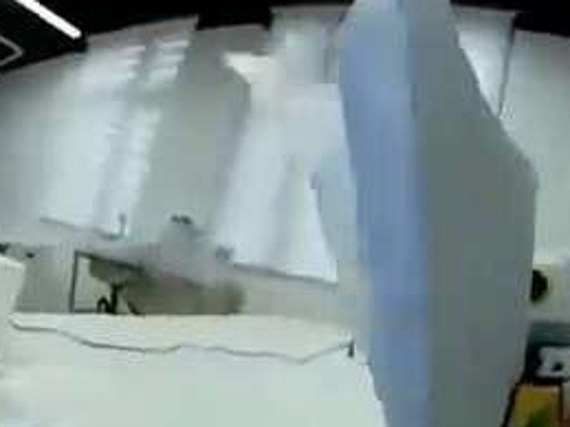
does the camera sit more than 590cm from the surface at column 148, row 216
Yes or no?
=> No.
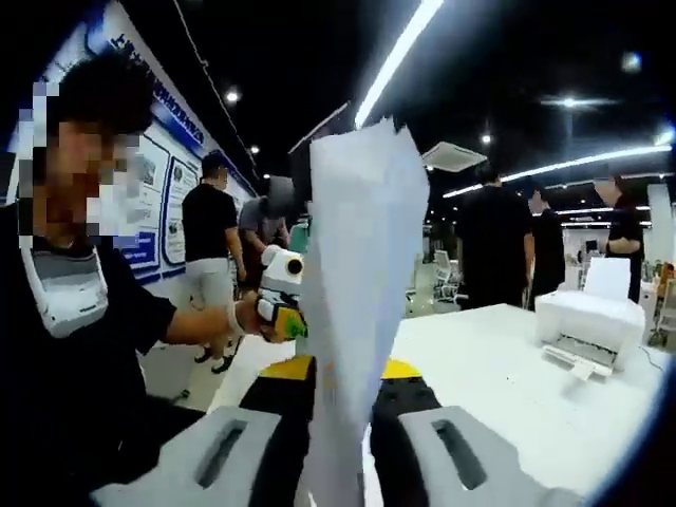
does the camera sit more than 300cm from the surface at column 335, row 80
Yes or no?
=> No.
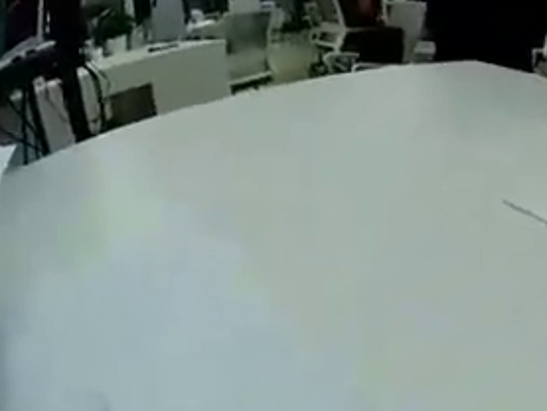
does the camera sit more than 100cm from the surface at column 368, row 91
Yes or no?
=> No.
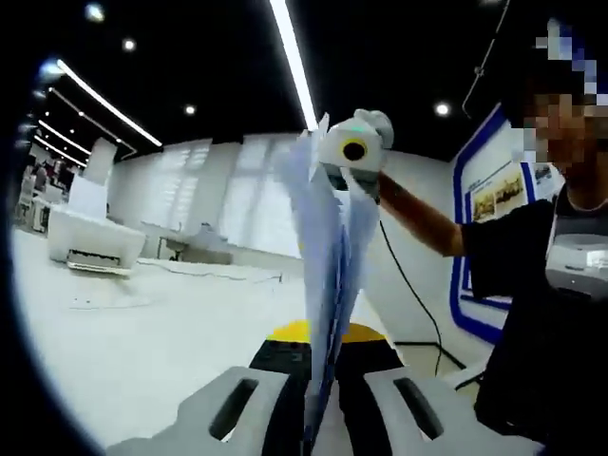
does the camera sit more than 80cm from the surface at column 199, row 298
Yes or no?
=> No.
